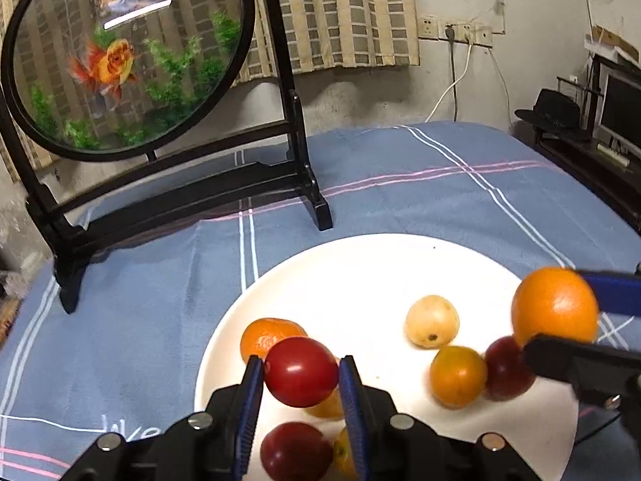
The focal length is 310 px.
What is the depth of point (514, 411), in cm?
15.7
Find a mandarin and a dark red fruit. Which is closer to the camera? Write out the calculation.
Mandarin: at (260, 335), depth ≈ 18.8 cm
Dark red fruit: at (295, 454), depth ≈ 13.9 cm
Comparison: 13.9 < 18.8
Answer: dark red fruit
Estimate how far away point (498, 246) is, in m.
0.262
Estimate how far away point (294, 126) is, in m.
0.316
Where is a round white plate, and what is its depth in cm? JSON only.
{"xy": [350, 266], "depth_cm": 25.4}
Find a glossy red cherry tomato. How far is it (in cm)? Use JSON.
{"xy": [300, 370], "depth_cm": 11.2}
